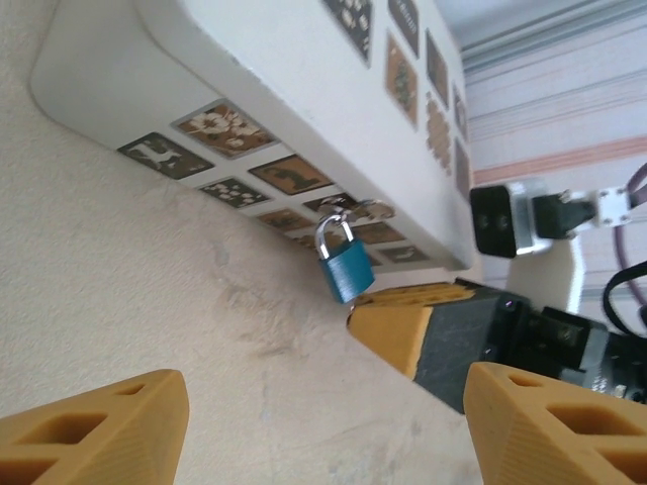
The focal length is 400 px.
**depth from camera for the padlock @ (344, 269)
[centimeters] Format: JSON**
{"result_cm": 18.8}

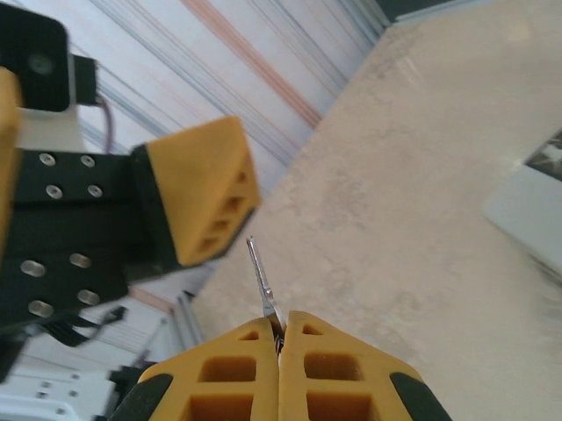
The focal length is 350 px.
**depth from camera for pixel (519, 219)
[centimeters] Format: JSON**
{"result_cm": 24.0}

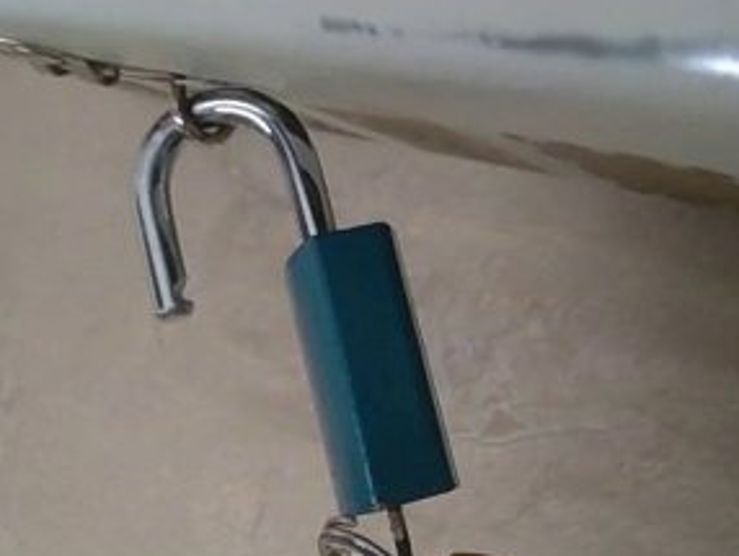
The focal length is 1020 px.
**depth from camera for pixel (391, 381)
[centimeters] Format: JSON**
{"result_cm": 8.6}

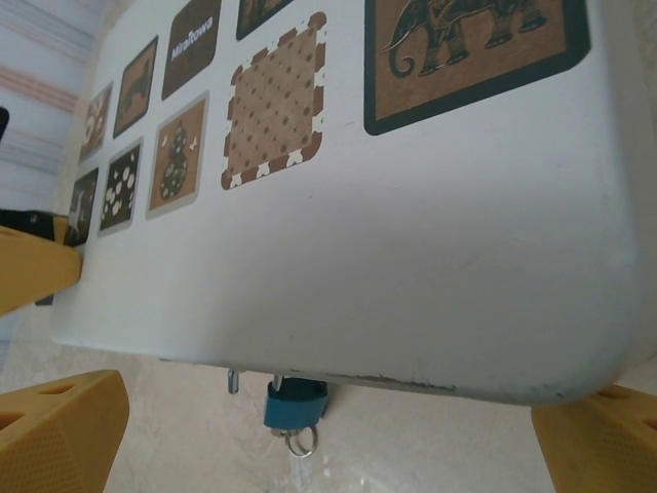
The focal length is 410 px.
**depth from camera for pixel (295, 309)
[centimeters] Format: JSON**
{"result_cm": 8.9}

